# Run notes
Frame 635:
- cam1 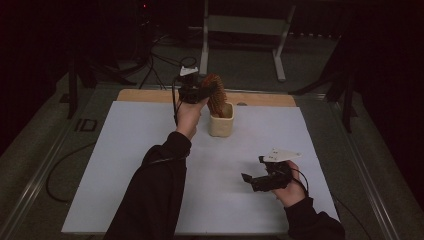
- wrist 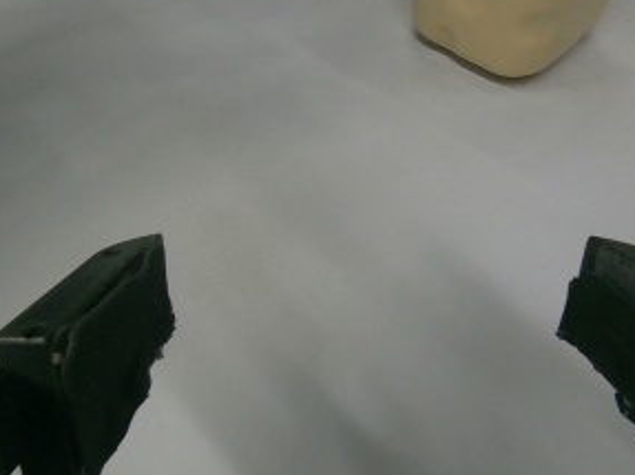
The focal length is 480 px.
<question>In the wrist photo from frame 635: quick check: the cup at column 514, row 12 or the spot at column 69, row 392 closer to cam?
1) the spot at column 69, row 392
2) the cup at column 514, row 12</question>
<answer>1) the spot at column 69, row 392</answer>
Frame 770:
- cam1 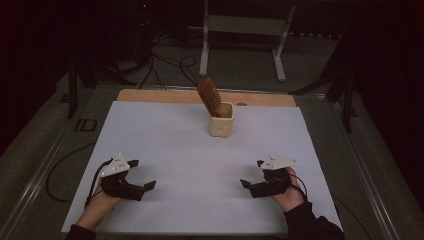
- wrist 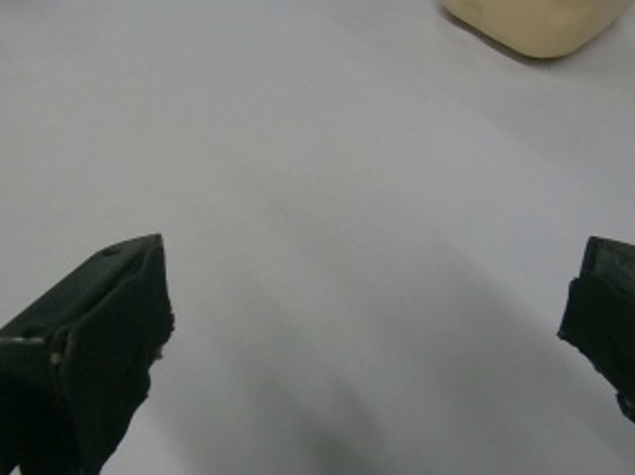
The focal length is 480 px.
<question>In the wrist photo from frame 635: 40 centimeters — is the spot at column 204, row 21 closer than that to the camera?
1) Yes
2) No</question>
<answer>1) Yes</answer>
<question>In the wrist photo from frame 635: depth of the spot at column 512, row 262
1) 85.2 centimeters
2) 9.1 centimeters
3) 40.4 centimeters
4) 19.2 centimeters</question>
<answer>4) 19.2 centimeters</answer>
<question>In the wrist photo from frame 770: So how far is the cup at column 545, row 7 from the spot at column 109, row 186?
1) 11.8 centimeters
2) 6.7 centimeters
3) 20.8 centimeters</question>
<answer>3) 20.8 centimeters</answer>
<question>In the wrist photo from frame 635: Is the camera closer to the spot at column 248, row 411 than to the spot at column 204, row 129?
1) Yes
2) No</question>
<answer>1) Yes</answer>
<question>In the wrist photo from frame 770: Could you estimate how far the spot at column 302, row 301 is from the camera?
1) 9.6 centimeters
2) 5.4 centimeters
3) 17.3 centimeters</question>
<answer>3) 17.3 centimeters</answer>
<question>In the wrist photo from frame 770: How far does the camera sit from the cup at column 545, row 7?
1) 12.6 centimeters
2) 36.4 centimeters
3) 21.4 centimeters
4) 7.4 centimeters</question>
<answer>3) 21.4 centimeters</answer>
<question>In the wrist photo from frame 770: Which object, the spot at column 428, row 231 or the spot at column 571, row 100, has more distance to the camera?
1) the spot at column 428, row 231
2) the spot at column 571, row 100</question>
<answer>2) the spot at column 571, row 100</answer>
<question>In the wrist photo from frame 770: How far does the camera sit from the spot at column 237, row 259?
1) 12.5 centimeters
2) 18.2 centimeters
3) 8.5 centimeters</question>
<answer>2) 18.2 centimeters</answer>
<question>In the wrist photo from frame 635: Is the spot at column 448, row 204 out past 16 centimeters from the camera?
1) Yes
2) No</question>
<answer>1) Yes</answer>
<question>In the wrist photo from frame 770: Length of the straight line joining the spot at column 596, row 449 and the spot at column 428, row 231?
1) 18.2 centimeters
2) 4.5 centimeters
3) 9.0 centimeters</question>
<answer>3) 9.0 centimeters</answer>
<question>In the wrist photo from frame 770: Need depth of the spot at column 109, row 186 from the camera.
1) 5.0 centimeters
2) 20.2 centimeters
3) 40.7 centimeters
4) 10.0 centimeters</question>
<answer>2) 20.2 centimeters</answer>
